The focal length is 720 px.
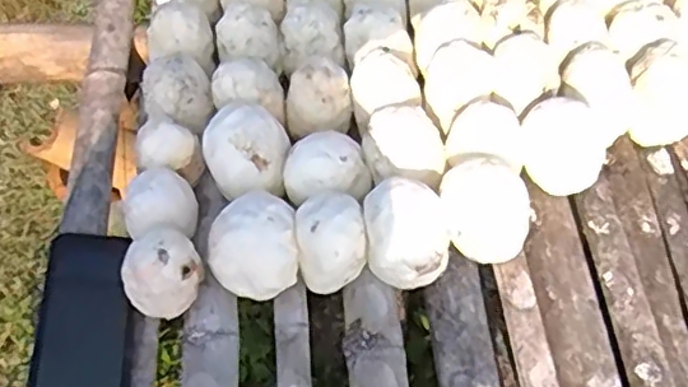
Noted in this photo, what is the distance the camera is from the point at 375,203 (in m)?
0.63

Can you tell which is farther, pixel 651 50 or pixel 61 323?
pixel 651 50

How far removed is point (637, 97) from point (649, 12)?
98mm

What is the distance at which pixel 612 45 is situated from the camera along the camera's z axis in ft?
2.60

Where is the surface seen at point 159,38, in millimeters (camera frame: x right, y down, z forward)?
(-197, -166, 757)

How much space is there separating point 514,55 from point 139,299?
44.1 cm

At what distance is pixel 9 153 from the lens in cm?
161.2

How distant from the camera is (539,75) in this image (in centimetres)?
73.8

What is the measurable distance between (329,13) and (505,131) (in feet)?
0.75

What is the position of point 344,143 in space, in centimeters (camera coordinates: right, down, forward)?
(0.0, -4.8, 68.4)

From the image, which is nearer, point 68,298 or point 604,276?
point 68,298

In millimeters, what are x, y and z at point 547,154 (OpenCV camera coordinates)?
(198, -38, 704)

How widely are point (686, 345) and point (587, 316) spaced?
10.0 centimetres

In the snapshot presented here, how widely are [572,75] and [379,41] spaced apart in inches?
8.14

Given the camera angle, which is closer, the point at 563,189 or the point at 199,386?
the point at 199,386

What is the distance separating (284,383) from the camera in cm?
63.1

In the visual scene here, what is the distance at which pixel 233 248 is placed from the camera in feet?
2.06

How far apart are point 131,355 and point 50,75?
0.41 m

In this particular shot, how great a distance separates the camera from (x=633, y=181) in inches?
30.12

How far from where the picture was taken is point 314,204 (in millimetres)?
641

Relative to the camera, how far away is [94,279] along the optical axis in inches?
25.54
